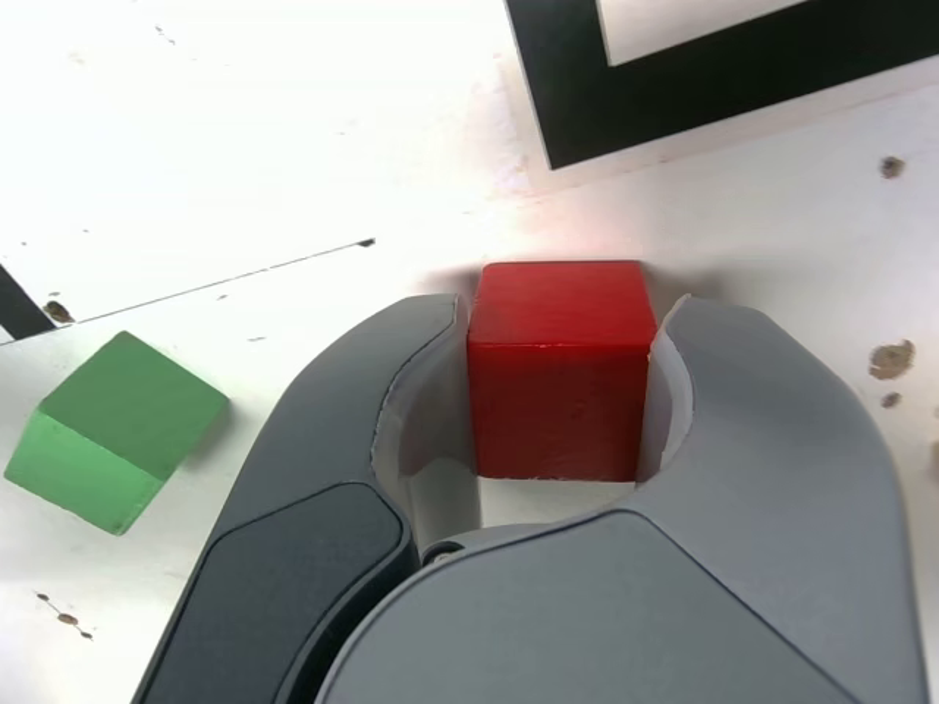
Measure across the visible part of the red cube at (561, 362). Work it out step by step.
Real size ≈ 5.5 cm
Edge pixels: (561, 261), (561, 480)
Size in pixels = 480 − 261 = 219 px
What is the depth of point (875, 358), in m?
0.156
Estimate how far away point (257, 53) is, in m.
0.132
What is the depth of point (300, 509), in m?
0.074
